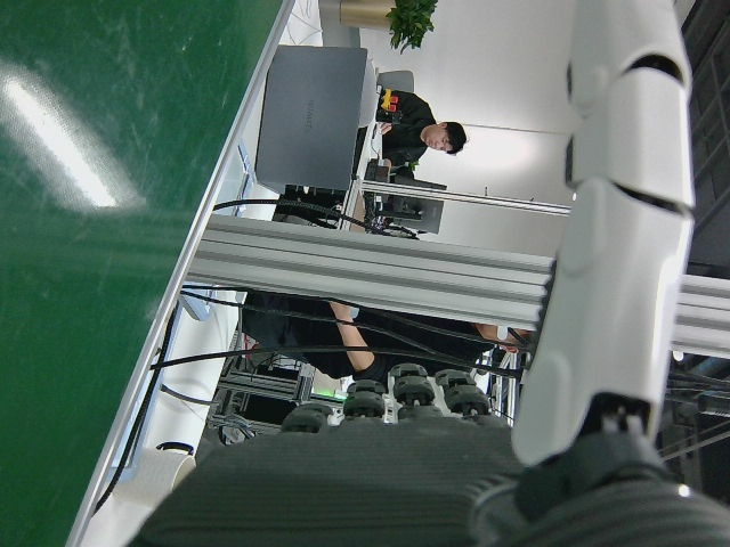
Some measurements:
Along the camera's viewing axis, the surface at (567,357) is 8.1 centimetres out.
The depth at the surface at (667,246) is 7.8 centimetres.
Of the surface at (23,313) and the surface at (643,528), the more remote from the camera is the surface at (23,313).
From the lens, the surface at (664,147) is about 8.1 centimetres away.
Relative to the camera, the surface at (481,447) sits at a depth of 9.8 centimetres.
The depth of the surface at (387,516) is 7.9 centimetres.
